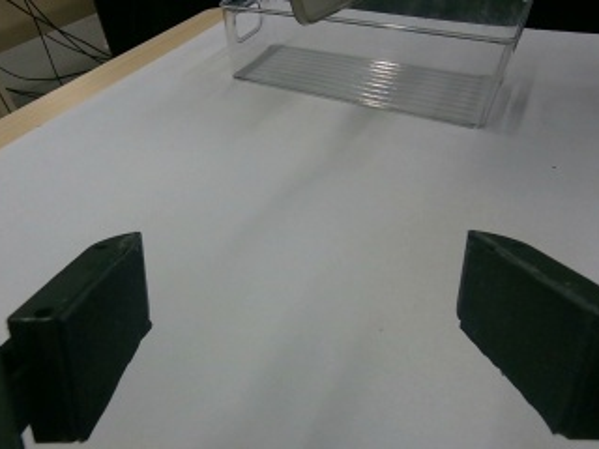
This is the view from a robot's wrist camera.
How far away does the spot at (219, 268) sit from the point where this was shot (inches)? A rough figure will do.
That's 10 in.
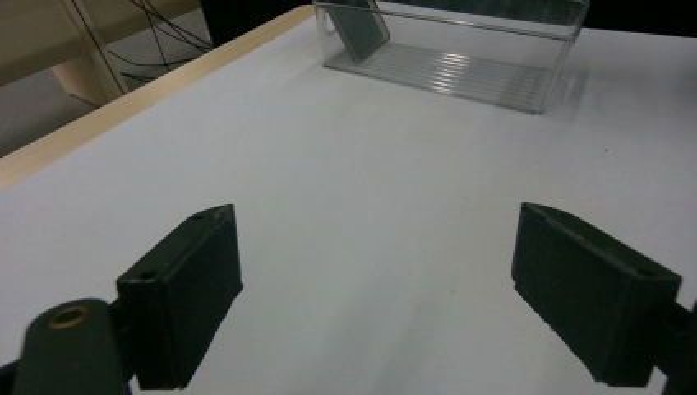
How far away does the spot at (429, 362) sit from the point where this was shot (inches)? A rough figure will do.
That's 7 in.
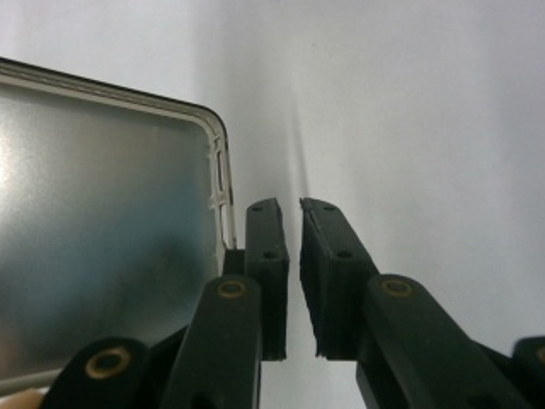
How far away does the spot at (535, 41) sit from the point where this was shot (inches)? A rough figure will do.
That's 6 in.
